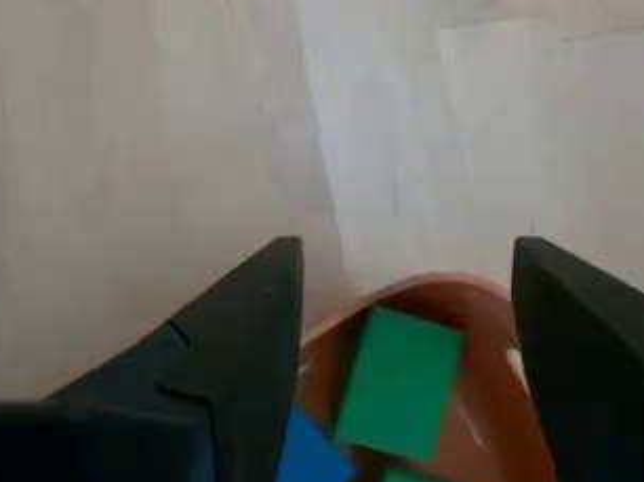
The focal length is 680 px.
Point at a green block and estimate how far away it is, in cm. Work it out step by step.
Position in the image: (396, 394)
Edge pixels: (383, 448), (418, 319)
Size in the image = √((418 − 383)² + (448 − 319)²) = 134 px
True size ≈ 3.9 cm
Distance = focal length × true size ÷ size in the image = 680 × 3.9 ÷ 134 = 19.8 cm
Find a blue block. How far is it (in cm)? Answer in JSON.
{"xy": [312, 466], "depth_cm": 18.7}
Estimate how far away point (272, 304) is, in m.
0.081
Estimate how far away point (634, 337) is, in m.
0.070
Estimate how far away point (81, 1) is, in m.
0.214
